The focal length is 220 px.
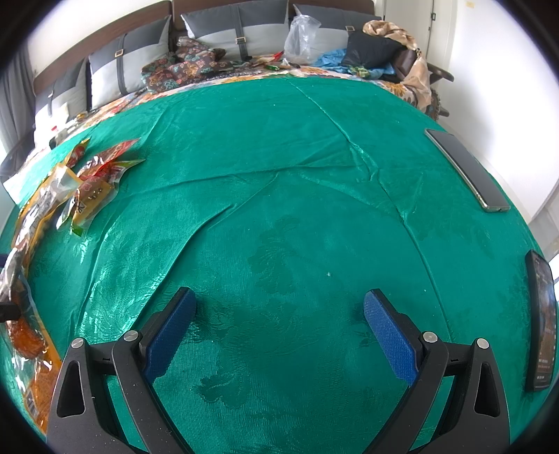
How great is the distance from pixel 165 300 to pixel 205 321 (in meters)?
0.031

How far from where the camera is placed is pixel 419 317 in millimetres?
110

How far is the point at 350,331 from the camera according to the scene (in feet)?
0.357

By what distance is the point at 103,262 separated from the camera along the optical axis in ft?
0.437

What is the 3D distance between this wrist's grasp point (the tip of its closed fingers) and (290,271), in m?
0.014

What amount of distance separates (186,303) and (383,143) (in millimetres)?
265

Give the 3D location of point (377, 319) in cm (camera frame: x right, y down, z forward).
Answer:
(5.1, 4.4, 9.4)

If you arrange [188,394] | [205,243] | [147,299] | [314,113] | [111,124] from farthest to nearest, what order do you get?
[111,124] → [314,113] → [205,243] → [147,299] → [188,394]

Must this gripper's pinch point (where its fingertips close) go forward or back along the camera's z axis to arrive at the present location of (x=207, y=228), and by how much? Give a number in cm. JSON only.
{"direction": "forward", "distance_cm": 2.4}

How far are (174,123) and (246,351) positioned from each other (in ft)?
1.036

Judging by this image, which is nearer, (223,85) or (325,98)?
(325,98)

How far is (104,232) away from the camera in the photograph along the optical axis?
0.151 meters

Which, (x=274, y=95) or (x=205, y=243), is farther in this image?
(x=274, y=95)

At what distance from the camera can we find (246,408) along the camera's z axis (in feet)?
0.276

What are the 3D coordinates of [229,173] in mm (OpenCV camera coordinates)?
(-44, -54, 190)

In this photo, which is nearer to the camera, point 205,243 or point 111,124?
point 205,243

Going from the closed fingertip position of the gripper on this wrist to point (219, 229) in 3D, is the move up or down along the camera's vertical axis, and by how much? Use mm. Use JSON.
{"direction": "up", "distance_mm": 38}

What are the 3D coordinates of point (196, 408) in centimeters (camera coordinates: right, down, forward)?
(-4.4, 9.5, 8.2)

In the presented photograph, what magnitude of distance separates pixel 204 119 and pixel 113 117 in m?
0.324

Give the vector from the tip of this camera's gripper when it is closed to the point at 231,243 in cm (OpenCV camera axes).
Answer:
(-3.2, -2.9, 1.6)

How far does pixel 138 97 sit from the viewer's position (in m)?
0.678

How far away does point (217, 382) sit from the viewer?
9.2 cm

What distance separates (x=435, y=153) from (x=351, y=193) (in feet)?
0.604

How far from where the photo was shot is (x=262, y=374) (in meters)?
0.096

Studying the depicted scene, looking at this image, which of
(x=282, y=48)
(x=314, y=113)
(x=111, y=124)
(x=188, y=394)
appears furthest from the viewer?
(x=282, y=48)

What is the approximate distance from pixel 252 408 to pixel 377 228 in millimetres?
146

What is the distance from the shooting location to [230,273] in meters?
0.132
